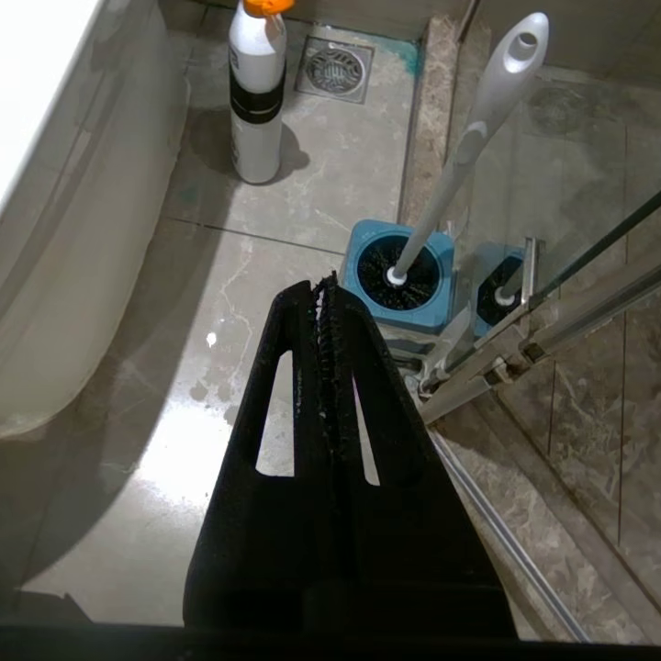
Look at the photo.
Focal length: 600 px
Q1. Determine the distance from the cleaner to the metal rail. Answer in centimetres. Round it. Don't use digits.
A1. Forty-five centimetres.

Q2. open gripper how much for the floor drain, in centimetres? Round it. Don't use digits.
A2. Ten centimetres.

Q3. Depth comparison between the cleaner and the floor drain: which is farther?
A3. The floor drain.

